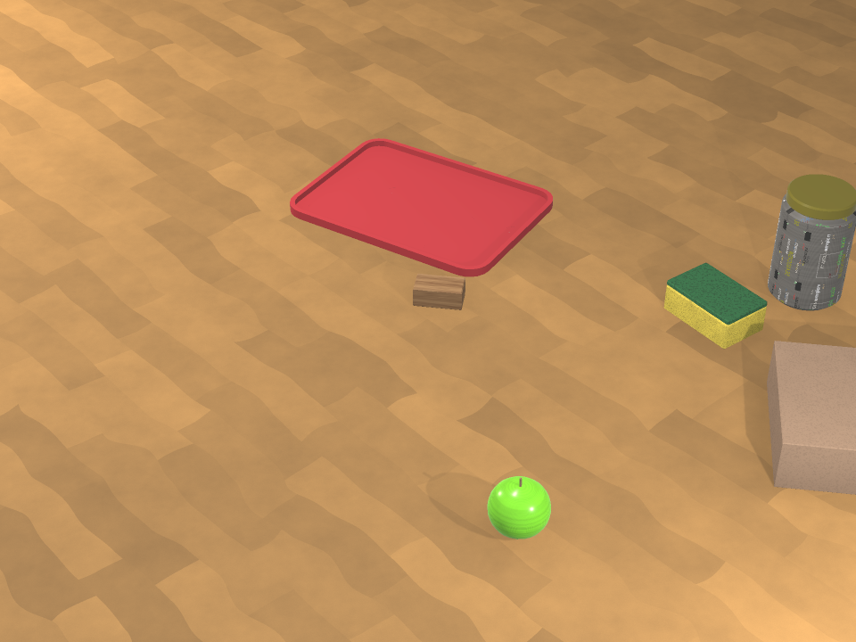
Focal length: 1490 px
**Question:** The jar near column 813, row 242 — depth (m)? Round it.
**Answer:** 1.7 m

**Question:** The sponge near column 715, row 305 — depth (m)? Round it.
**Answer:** 1.7 m

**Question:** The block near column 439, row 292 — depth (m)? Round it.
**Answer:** 1.7 m

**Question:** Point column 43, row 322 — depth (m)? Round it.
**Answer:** 1.7 m

